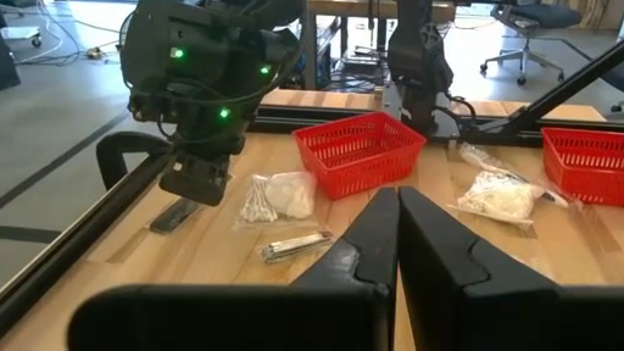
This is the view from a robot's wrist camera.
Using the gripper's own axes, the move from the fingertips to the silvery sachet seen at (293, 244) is 0.09 m to the left, 0.20 m down and 0.27 m forward.
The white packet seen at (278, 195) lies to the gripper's left.
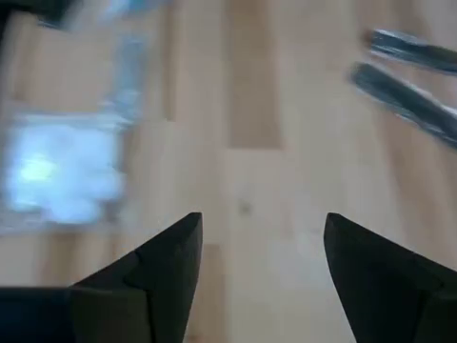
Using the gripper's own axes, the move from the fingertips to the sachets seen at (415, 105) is 0.15 m to the right, 0.01 m up and 0.19 m forward.
